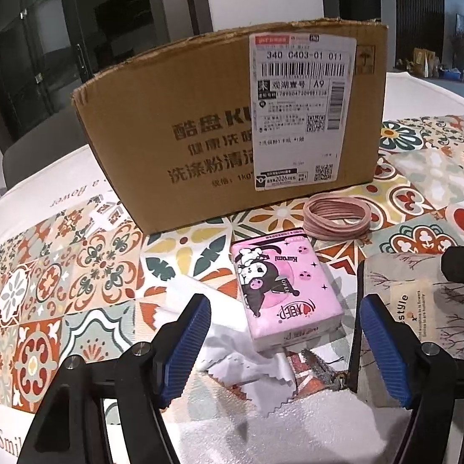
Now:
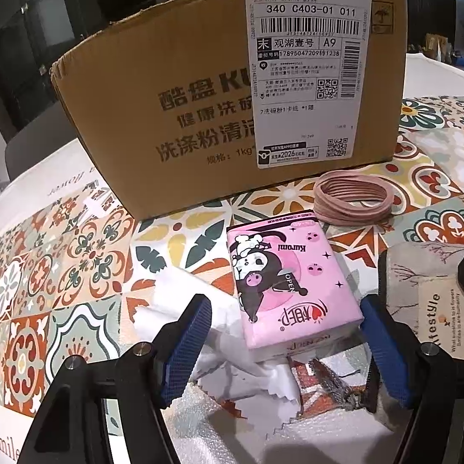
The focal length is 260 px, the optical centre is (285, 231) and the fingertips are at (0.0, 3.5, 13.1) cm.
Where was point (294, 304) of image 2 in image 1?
[289, 302]
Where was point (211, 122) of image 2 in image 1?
[217, 151]
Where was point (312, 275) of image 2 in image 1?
[303, 280]
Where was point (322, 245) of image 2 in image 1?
[311, 256]
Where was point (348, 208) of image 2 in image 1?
[332, 225]
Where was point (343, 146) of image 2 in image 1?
[329, 171]
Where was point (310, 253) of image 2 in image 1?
[301, 263]
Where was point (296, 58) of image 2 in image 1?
[290, 97]
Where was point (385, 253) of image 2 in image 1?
[363, 262]
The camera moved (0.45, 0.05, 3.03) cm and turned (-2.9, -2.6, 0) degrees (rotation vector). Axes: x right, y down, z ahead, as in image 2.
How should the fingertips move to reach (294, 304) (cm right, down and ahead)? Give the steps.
Match in image 1: (289, 302)
Lens distortion: small
With the camera's turn undone = (289, 302) rotated by (2.9, 2.6, 0) degrees = (301, 288)
Disparity in y = 288 - 304 = -16 px
Pixels from centre = 288 - 231 = 57 px
Depth = (focal length * move down - pixels from centre * move ahead) / disparity = (260 * 0.05 - 57 * 3.03) / (-16) = (13 - 172.71) / (-16) = -159.71 / (-16) = 10.0 cm
Right of the camera = (x - centre x) * depth / focal length = (294 - 285) * 10.0 / 260 = 0.3 cm
Down from the camera = (y - centre y) * depth / focal length = (304 - 231) * 10.0 / 260 = 2.8 cm
From the fingertips = (right, down, depth) - fingertips = (0.3, 2.8, 10.0) - (0.0, 3.5, 13.1) = (0.3, -0.7, -3.1) cm
Between the fingers? maybe
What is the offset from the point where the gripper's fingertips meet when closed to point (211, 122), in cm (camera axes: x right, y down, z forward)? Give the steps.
Match in image 1: (217, 151)
Lens distortion: too large to triangulate
Depth: about 14.5 cm
Right of the camera: about -4.5 cm
Down from the camera: about -6.7 cm
From the fingertips = (right, down, depth) - fingertips = (-4.5, -6.7, 14.5) - (0.0, 3.5, 13.1) = (-4.5, -10.2, 1.4) cm
Between the fingers? no
